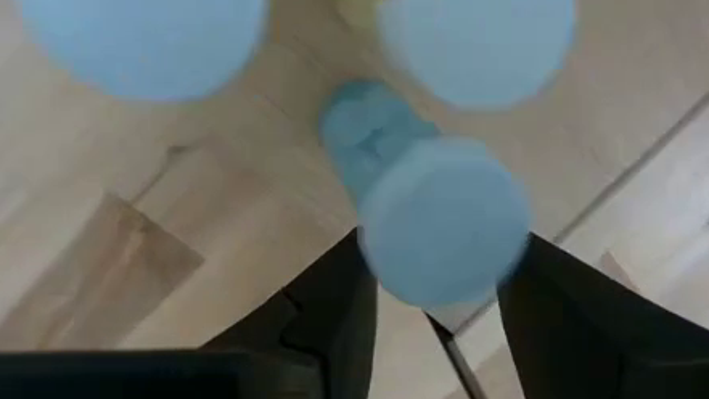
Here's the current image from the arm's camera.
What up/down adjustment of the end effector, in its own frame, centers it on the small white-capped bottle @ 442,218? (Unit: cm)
1.9 cm up
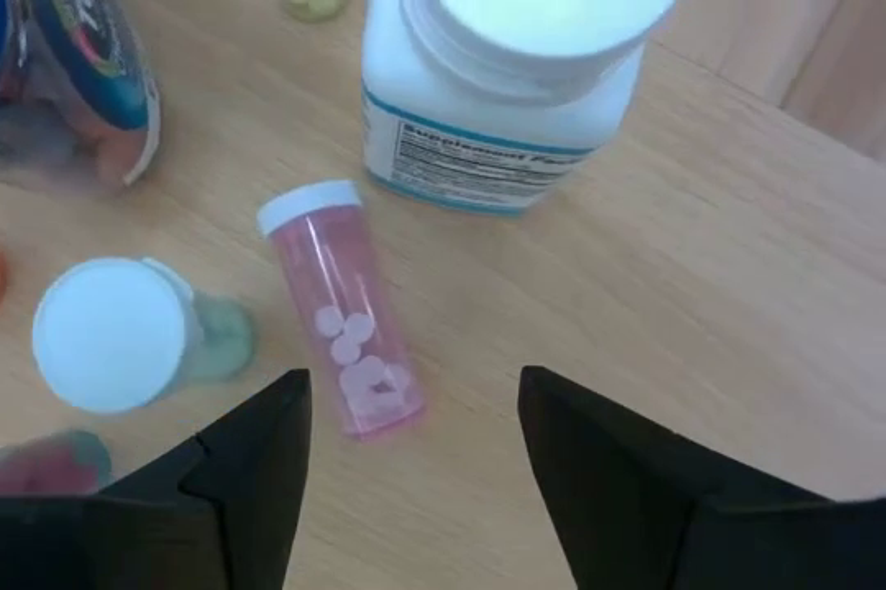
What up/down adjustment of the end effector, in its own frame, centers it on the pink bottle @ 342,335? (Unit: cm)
0.1 cm up
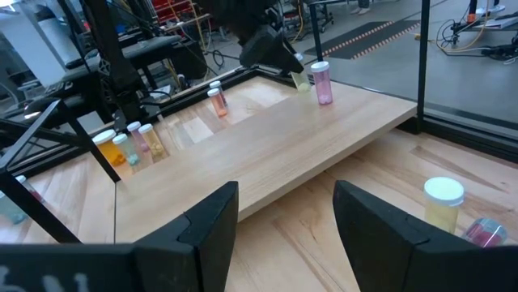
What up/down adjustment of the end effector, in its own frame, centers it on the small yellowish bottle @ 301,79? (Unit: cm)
0.5 cm up
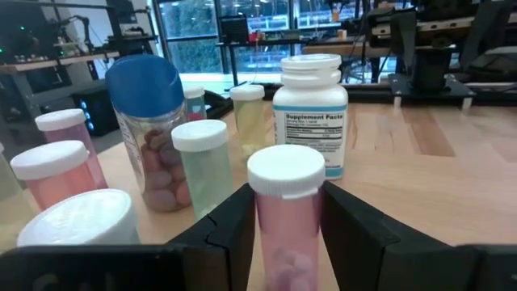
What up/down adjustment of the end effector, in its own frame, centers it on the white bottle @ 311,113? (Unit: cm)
1.9 cm up
